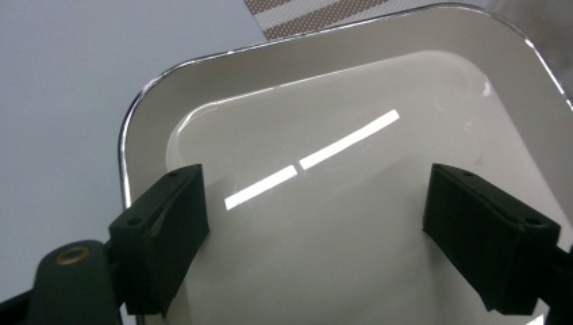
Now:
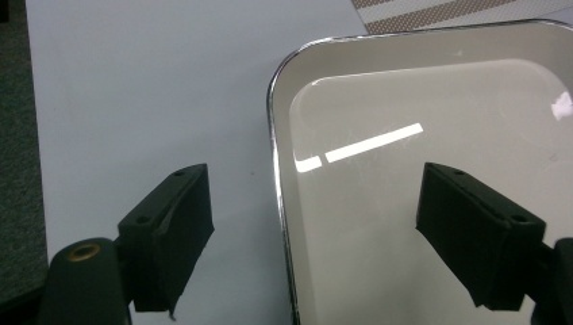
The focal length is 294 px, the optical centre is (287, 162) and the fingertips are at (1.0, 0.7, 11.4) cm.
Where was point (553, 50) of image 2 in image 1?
[466, 36]
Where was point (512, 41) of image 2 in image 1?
[421, 30]
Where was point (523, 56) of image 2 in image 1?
[437, 46]
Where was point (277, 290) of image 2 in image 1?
out of view
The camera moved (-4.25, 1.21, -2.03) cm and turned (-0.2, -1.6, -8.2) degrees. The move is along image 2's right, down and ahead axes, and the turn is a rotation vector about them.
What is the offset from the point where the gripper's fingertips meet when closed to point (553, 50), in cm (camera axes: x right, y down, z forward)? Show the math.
Match in image 1: (466, 36)
Lens distortion: small
Without the rotation = (466, 36) rotated by (0.2, 1.6, 8.2) degrees = (494, 60)
Shift in x = 494 - 553 = -59 px
Pixels from centre = 494 - 287 = 207 px
Depth = (focal length * move right - pixels from centre * move ahead) / shift = (294 * (-4.25) - 207 * (-2.03)) / (-59) = (-1249.5 - (-420.21)) / (-59) = -829.29 / (-59) = 14.1 cm
Right of the camera = (x - centre x) * depth / focal length = (553 - 287) * 14.1 / 294 = 12.8 cm
Down from the camera = (y - centre y) * depth / focal length = (50 - 162) * 14.1 / 294 = -5.4 cm
From the fingertips = (right, down, depth) - fingertips = (12.8, -5.4, 14.1) - (1.0, 0.7, 11.4) = (11.8, -6.1, 2.7) cm
Would the fingertips close on that exact spot? no
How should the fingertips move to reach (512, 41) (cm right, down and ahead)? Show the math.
Match in image 1: (421, 30)
Lens distortion: small
Without the rotation = (421, 30) rotated by (0.2, 1.6, 8.2) degrees = (449, 48)
Shift in x = 449 - 512 = -63 px
Pixels from centre = 449 - 287 = 162 px
Depth = (focal length * move right - pixels from centre * move ahead) / shift = (294 * (-4.25) - 162 * (-2.03)) / (-63) = (-1249.5 - (-328.86)) / (-63) = -920.64 / (-63) = 14.6 cm
Right of the camera ~ 11.3 cm
Down from the camera ~ -6.1 cm
From the fingertips = (right, down, depth) - fingertips = (11.3, -6.1, 14.6) - (1.0, 0.7, 11.4) = (10.3, -6.8, 3.2) cm
Would the fingertips close on that exact spot? no
